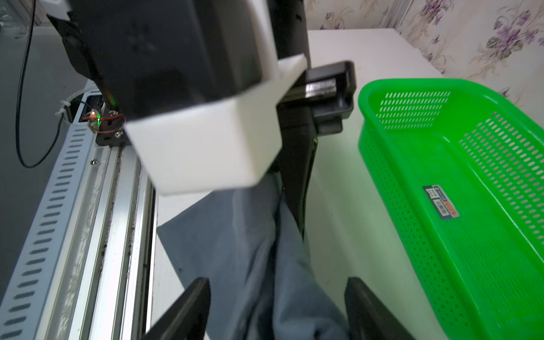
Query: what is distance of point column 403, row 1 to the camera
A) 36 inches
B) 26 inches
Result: B)
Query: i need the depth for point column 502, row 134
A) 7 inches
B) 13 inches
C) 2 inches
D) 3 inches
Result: B)
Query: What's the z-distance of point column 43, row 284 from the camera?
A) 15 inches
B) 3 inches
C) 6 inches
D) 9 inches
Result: D)
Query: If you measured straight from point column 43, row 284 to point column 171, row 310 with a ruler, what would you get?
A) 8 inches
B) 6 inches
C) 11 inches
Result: C)
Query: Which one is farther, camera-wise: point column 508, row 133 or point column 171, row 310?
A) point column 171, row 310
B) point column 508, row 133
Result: B)
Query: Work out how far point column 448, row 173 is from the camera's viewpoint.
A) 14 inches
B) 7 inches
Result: A)
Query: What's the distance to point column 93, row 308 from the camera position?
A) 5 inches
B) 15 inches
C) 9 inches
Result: C)
